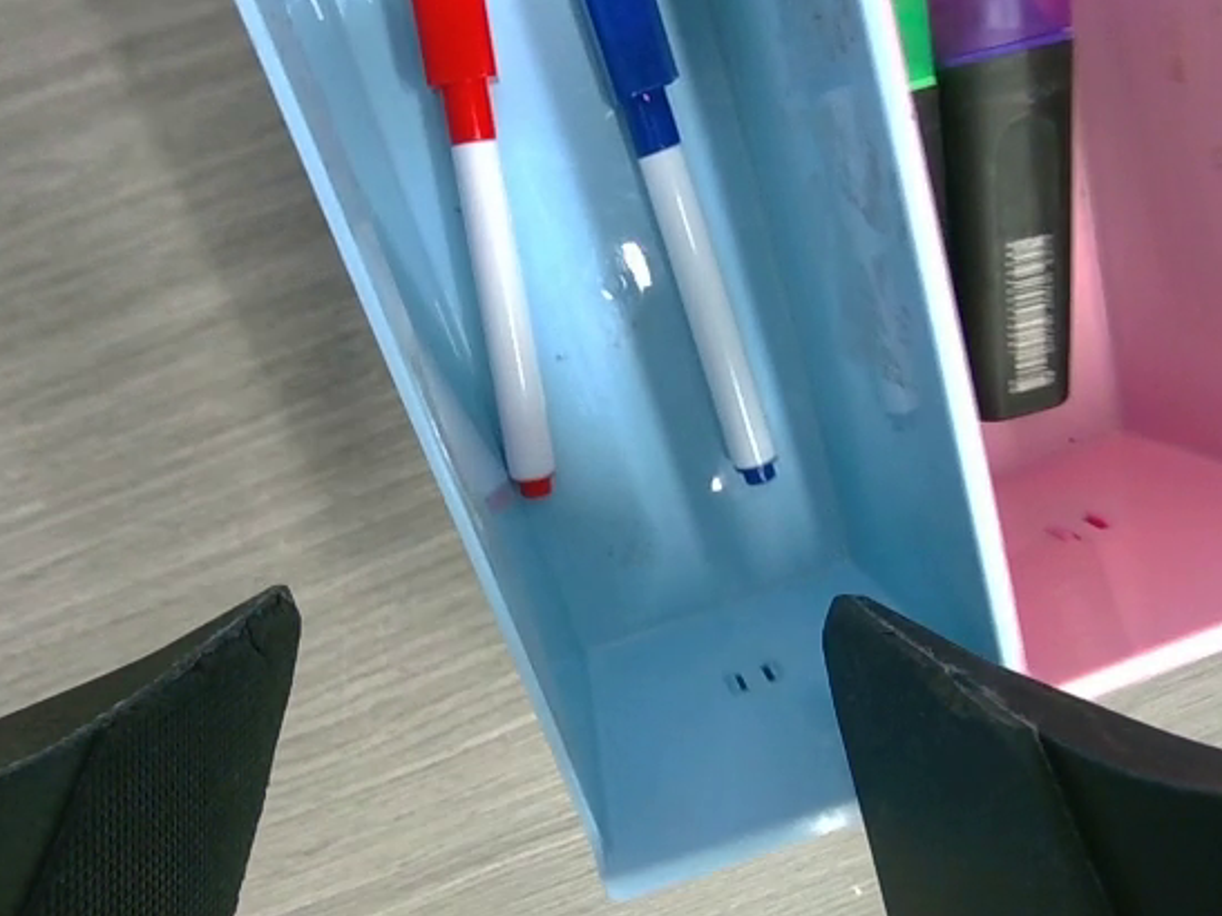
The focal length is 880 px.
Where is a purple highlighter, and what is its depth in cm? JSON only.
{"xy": [1001, 21], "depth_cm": 16.2}
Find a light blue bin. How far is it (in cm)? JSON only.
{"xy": [660, 595], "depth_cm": 20.6}
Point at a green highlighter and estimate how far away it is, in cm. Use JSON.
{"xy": [917, 36], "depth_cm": 16.5}
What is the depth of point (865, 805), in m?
0.131
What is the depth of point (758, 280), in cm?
18.7
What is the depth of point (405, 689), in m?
0.207
